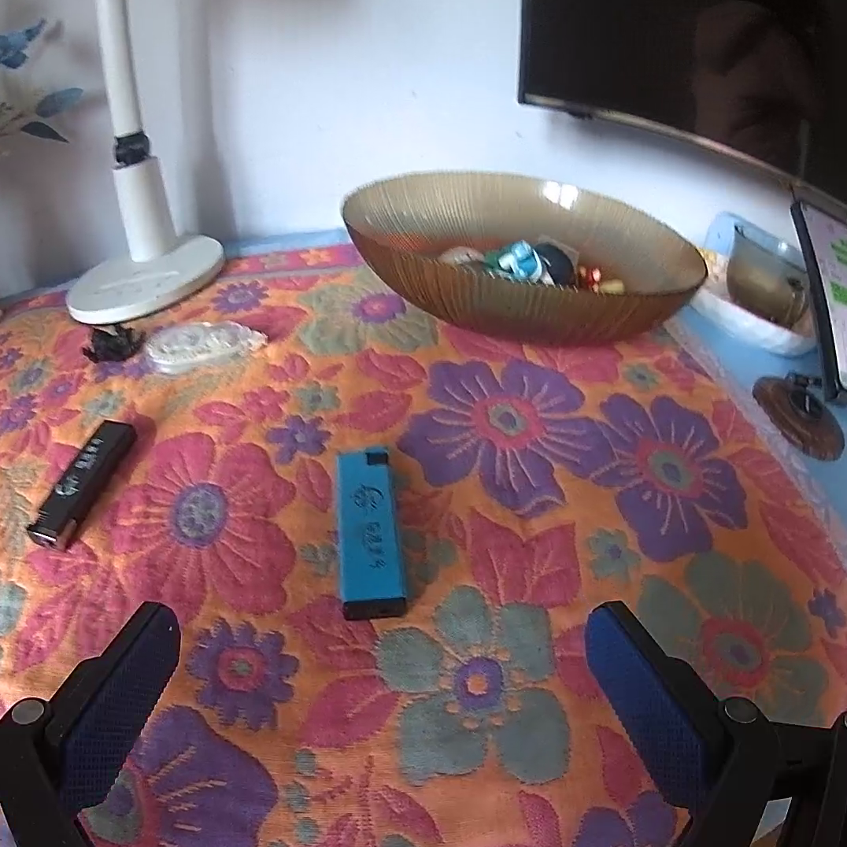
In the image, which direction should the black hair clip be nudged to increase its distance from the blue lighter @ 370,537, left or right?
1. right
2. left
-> 2
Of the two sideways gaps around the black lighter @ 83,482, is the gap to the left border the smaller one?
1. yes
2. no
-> 1
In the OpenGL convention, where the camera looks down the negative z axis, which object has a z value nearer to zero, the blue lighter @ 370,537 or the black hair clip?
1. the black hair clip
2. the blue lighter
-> 2
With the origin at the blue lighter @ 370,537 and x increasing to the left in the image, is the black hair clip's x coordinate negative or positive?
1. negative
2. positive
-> 2
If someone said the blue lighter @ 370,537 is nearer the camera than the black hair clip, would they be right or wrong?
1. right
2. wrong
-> 1
